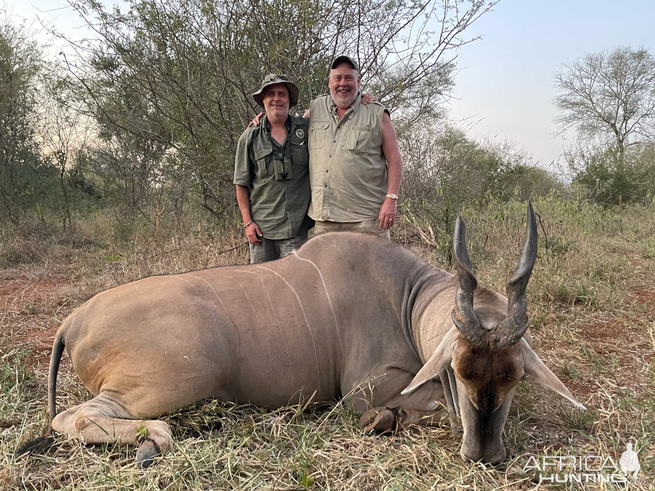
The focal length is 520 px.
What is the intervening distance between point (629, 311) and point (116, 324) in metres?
4.13

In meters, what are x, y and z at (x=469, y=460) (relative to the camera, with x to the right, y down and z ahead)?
(0.61, 0.92, 2.20)

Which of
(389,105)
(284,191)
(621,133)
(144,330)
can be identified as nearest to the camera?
(144,330)

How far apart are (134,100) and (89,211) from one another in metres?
6.32

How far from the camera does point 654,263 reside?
6.36 metres

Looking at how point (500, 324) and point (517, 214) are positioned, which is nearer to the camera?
point (500, 324)

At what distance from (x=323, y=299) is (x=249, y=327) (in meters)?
0.45

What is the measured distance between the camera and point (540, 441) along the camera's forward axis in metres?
2.47

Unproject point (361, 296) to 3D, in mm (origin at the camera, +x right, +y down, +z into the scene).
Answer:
(197, 296, 2967)

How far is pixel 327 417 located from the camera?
2803 millimetres

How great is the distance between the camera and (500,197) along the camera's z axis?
44.7 feet

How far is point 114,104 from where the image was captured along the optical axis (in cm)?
737

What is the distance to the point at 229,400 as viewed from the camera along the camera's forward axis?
2822 millimetres

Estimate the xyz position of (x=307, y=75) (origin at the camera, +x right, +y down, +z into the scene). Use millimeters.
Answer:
(-228, -1957, 5926)

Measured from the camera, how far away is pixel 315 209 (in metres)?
4.01

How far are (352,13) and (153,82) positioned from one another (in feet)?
8.16

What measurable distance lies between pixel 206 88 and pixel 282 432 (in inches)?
178

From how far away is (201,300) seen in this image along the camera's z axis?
2.85m

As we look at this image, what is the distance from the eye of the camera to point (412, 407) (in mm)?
2740

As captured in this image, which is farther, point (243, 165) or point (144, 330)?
point (243, 165)

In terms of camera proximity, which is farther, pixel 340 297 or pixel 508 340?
pixel 340 297

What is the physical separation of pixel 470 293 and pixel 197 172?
16.8 feet

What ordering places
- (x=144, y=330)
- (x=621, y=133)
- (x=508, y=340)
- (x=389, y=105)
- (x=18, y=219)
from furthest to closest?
(x=621, y=133) > (x=18, y=219) > (x=389, y=105) > (x=144, y=330) > (x=508, y=340)
